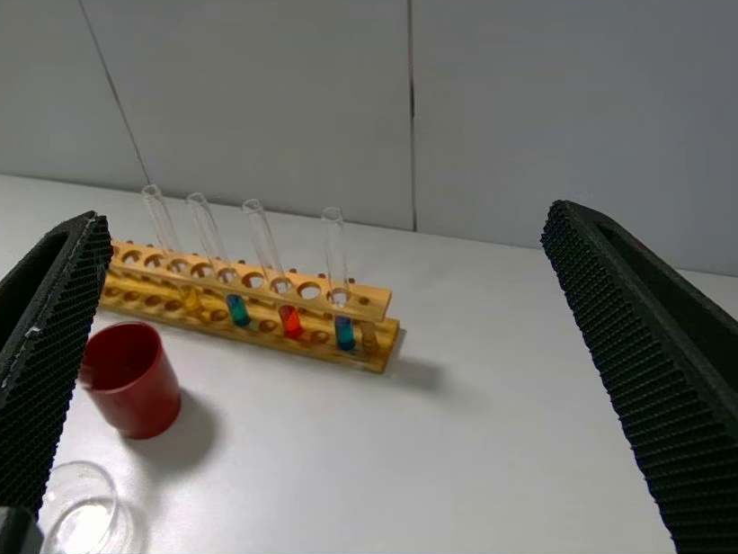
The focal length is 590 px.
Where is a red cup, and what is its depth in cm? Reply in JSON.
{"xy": [131, 402], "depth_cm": 51.5}
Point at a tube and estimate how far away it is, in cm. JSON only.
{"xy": [280, 285], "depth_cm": 57.1}
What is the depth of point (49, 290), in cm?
9.8
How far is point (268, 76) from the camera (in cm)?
65.3
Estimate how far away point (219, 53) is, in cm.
65.7
